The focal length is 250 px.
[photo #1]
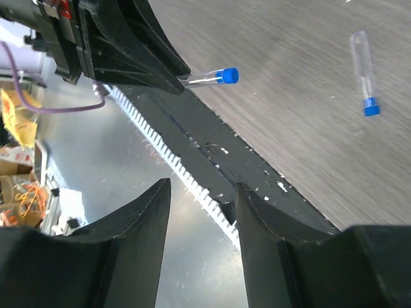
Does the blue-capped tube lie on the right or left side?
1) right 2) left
1)
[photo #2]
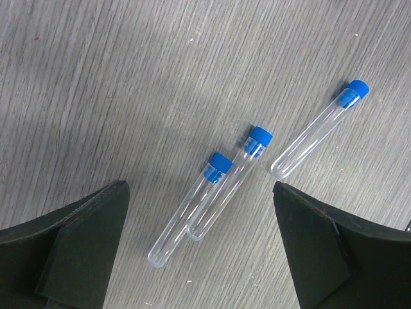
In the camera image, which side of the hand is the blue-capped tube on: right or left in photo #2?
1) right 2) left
1)
